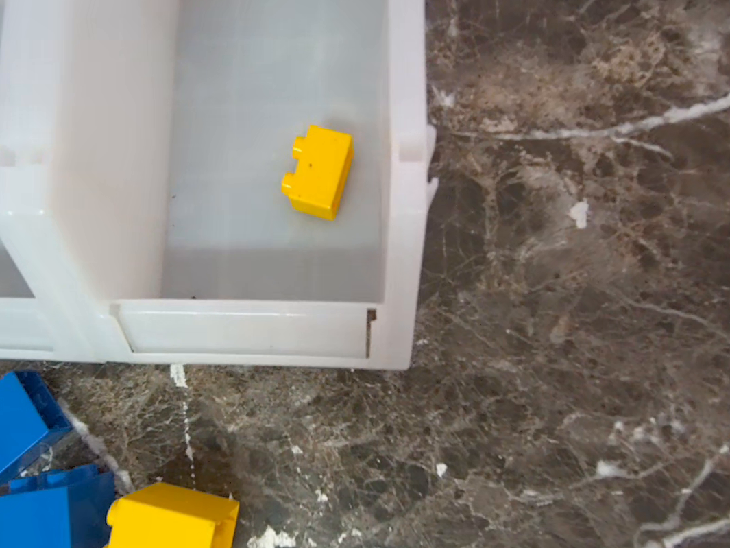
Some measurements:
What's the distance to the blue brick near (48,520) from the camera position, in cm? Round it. 18 centimeters
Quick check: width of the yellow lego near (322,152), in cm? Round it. 2 centimeters
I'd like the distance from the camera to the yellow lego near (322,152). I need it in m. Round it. 0.19 meters
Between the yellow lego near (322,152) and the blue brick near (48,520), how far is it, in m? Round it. 0.17 meters
